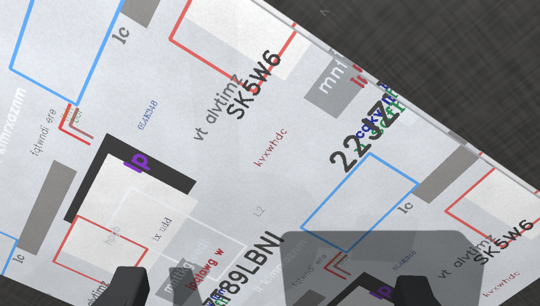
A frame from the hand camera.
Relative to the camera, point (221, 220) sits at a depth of 163mm.
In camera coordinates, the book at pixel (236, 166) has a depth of 150mm.
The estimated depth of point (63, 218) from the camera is 166mm.
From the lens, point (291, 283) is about 179mm away.
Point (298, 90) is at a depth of 134mm.
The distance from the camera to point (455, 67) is 140mm.
